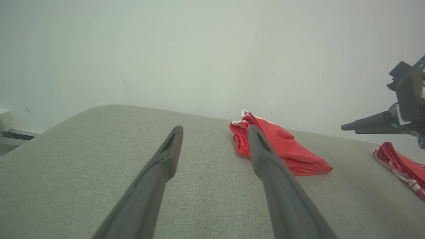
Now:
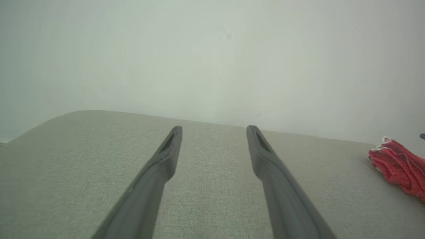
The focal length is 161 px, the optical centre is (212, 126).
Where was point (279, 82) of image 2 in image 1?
[288, 82]
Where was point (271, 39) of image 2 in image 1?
[282, 42]
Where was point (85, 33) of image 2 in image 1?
[113, 36]
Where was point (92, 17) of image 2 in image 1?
[120, 22]
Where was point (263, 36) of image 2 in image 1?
[274, 39]
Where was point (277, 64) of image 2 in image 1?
[286, 66]
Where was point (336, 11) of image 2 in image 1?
[345, 16]
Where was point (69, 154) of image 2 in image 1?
[106, 138]
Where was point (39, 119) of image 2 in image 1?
[68, 112]
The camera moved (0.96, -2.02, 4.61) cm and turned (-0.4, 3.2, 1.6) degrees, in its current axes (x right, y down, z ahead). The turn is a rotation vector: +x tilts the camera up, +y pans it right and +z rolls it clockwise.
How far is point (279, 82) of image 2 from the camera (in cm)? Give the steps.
Same point in image 1: (288, 82)
Lens distortion: small
Without the rotation = (288, 82) rotated by (0.4, -3.2, -1.6) degrees = (276, 80)
Shift in x = 276 - 279 = -3 px, too small to triangulate
Depth: about 58.7 cm
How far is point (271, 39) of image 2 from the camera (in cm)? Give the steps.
Same point in image 1: (282, 42)
Lens distortion: small
Without the rotation = (282, 42) rotated by (0.4, -3.2, -1.6) degrees = (269, 41)
Shift in x = 269 - 271 = -2 px, too small to triangulate
Depth: about 52.3 cm
